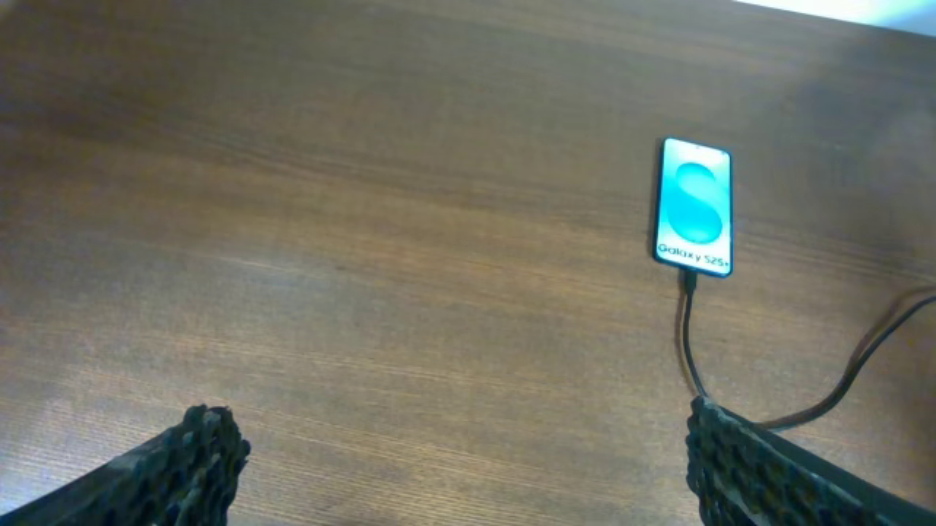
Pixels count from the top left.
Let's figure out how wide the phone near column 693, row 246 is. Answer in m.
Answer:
Around 0.079 m
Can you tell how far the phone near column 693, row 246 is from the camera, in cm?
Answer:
Around 45.7 cm
